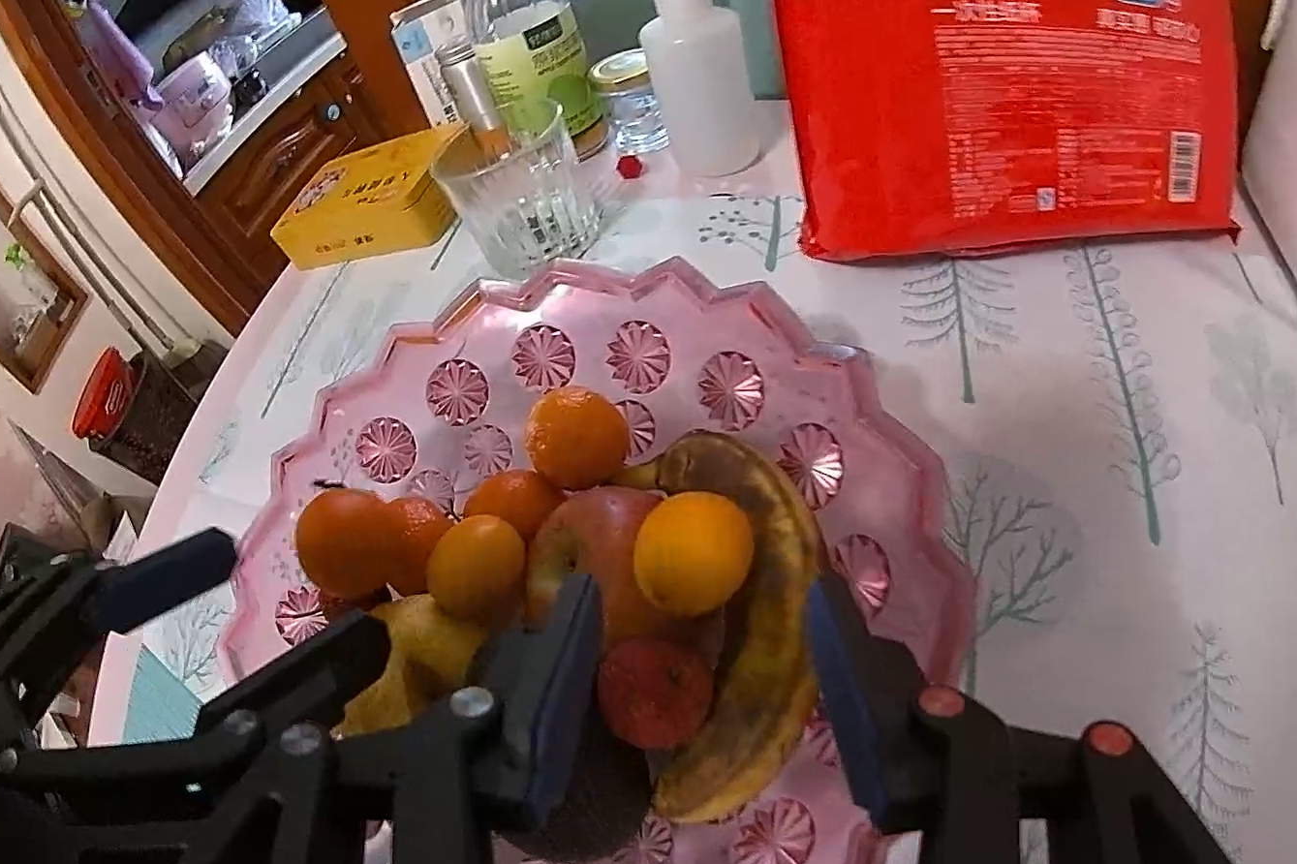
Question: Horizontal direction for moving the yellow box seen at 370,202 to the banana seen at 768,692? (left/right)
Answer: Right.

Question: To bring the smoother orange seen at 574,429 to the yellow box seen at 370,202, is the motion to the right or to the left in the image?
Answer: Left.

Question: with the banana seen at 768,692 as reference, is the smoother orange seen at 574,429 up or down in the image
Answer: Up.

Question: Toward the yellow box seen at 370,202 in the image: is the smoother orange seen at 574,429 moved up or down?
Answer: Up.

